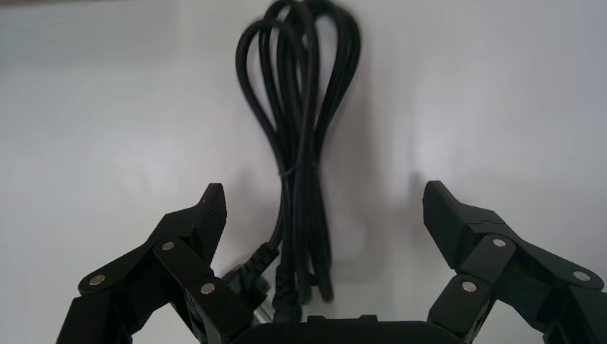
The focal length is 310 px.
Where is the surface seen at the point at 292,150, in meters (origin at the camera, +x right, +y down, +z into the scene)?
(-0.007, -0.015, 0.178)

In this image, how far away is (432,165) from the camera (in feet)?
0.580

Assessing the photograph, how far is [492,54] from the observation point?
0.548ft

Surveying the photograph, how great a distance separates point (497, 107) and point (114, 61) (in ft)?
0.779

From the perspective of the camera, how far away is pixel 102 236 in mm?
218

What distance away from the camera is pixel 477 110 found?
171mm

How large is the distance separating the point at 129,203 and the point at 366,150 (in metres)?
0.163

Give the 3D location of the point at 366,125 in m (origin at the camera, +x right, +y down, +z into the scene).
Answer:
(0.036, -0.029, 0.179)

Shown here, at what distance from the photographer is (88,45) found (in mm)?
205

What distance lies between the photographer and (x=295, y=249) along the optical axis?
17.4 cm

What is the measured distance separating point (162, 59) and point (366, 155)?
14.4 centimetres

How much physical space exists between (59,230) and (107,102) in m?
0.100

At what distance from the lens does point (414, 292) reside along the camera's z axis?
18.6cm

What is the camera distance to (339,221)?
0.187 m

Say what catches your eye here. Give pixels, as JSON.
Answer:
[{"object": "cord", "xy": [300, 142]}]
